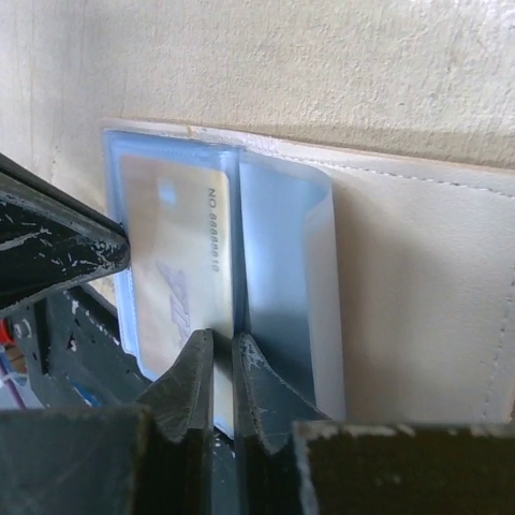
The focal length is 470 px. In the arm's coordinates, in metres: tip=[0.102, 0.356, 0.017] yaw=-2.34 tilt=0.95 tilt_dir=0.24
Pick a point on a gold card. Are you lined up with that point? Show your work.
Gold card: at (177, 193)
Going straight down, the gripper lands at: (243, 338)
Offset right in the picture ≈ -0.015 m
Offset up in the picture ≈ 0.048 m
Picture right, in the arm's axes = (cos(yaw), sin(yaw)) = (cos(-2.34), sin(-2.34)) = (-0.696, -0.718)
Picture up, in the arm's axes = (-sin(yaw), cos(yaw)) = (0.718, -0.696)
Move = offset right × picture right + offset up × picture up = -0.015 × (-0.696, -0.718) + 0.048 × (0.718, -0.696) = (0.045, -0.023) m
Goal = tip + move = (0.102, 0.356) + (0.045, -0.023) = (0.147, 0.333) m
Length of the move = √(0.045² + (-0.023)²) = 0.051 m
Lined up (within 0.02 m)? 0.051 ≥ 0.02, so no
